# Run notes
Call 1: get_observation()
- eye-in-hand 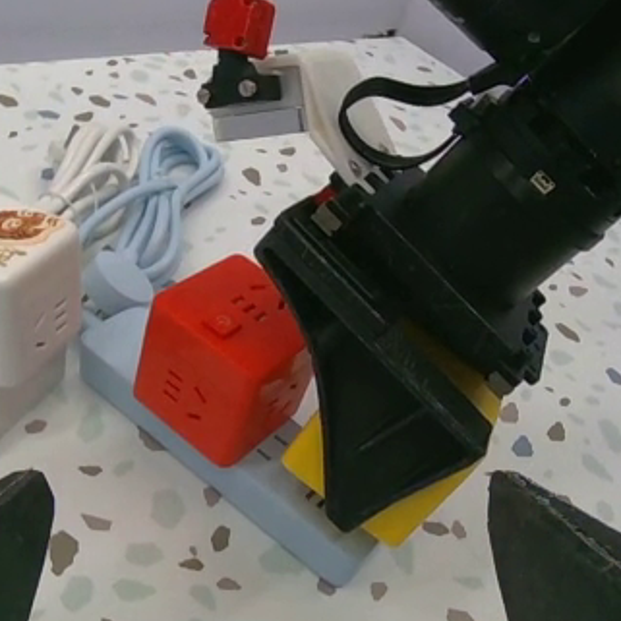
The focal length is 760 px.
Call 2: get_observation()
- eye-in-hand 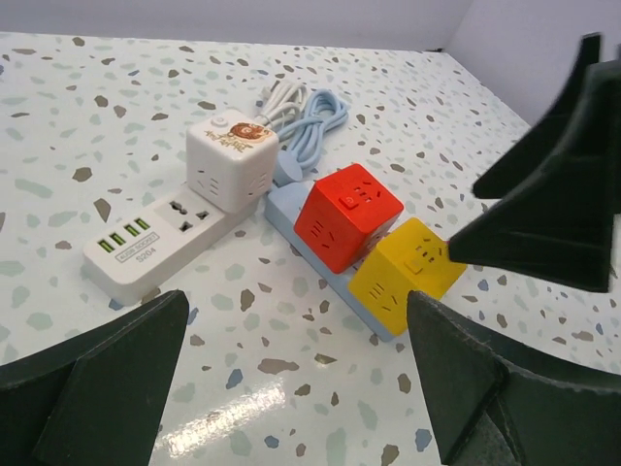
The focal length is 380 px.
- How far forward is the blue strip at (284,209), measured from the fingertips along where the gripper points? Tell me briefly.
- Approx. 17.2 centimetres.
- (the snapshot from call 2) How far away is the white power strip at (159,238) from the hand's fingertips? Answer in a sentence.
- It's 18.1 centimetres.
